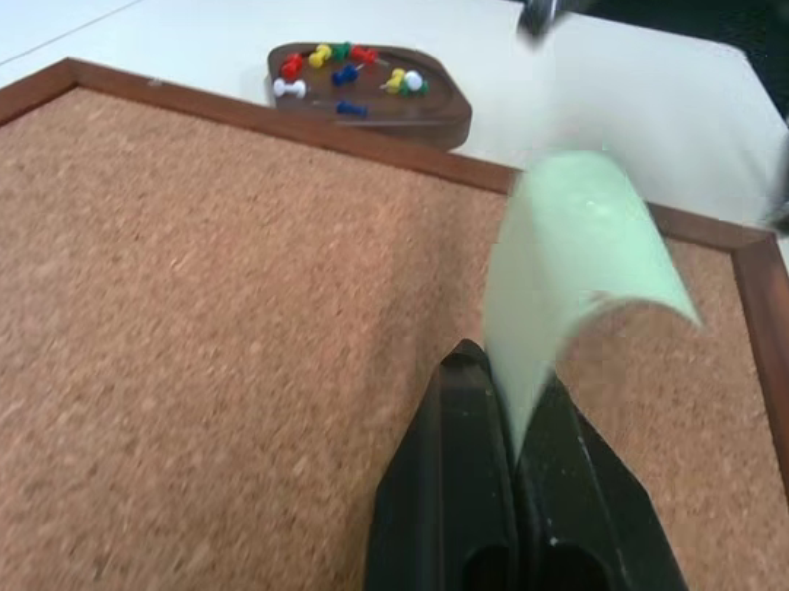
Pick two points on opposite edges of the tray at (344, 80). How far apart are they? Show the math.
Real size ≈ 9.8 cm
Edge pixels: (267, 63), (471, 110)
Size in pixels = √((471 - 267)² + (110 - 63)²) = 209 px
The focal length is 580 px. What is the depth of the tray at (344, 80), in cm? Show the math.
Depth = focal length × real size / size in pixels = 580 × 9.8 / 209 = 27.2 cm
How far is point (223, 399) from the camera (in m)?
0.130
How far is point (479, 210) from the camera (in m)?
0.202
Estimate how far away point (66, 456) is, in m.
0.114
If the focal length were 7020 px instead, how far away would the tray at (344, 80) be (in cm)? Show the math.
Depth = focal length × real size / size in pixels = 7020 × 9.8 / 209 = 329.2 cm
